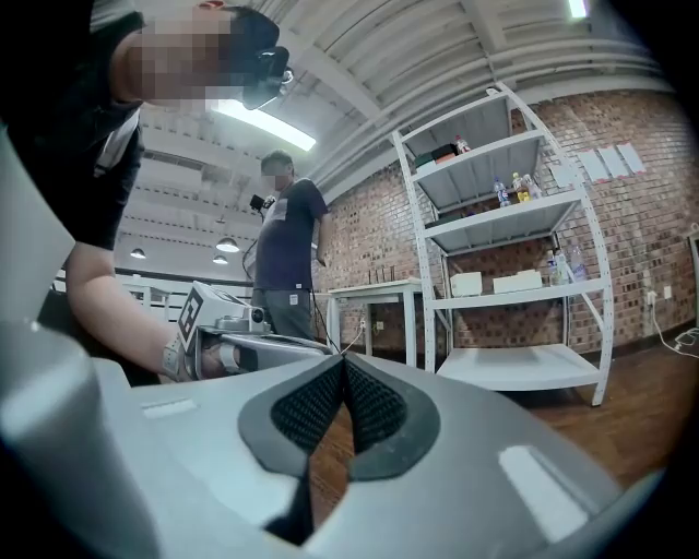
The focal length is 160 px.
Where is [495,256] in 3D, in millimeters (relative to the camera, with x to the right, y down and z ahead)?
(1177, -154, 1049)

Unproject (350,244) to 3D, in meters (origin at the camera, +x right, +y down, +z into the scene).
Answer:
(0.025, -0.425, 2.202)

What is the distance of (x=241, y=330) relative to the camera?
0.514 ft

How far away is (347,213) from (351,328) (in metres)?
1.638

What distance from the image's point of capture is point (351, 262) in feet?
7.063

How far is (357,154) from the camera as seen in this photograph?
194.6 centimetres

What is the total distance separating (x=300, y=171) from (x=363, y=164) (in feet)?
3.677

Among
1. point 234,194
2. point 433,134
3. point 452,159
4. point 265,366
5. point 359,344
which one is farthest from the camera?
point 234,194

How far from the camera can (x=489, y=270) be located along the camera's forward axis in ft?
3.527

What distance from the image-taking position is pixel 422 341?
57.66 inches

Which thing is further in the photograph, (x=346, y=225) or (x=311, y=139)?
(x=346, y=225)

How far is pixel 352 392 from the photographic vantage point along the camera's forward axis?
95 millimetres

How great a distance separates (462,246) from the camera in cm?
115.1

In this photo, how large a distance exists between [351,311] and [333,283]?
48.0 cm

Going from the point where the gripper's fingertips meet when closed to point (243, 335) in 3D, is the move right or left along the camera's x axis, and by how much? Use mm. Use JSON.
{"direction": "left", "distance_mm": 95}

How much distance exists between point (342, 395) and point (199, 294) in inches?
6.87

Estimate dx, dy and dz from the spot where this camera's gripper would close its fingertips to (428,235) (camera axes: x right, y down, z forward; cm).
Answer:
(46.9, -28.3, 76.7)

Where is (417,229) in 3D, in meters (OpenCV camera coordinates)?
(0.417, -0.273, 0.921)

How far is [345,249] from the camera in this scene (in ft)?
7.373

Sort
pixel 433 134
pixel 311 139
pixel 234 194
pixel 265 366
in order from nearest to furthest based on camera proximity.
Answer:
pixel 265 366, pixel 433 134, pixel 311 139, pixel 234 194

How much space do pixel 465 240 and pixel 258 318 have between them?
1.310 metres

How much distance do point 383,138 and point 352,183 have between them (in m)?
0.799

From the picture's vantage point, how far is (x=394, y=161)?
5.890 ft

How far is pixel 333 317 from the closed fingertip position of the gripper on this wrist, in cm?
142.4

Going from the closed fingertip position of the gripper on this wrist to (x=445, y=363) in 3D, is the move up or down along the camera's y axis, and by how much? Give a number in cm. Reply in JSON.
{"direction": "down", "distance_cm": 52.2}

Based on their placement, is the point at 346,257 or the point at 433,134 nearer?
the point at 433,134

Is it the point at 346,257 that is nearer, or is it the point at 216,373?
the point at 216,373
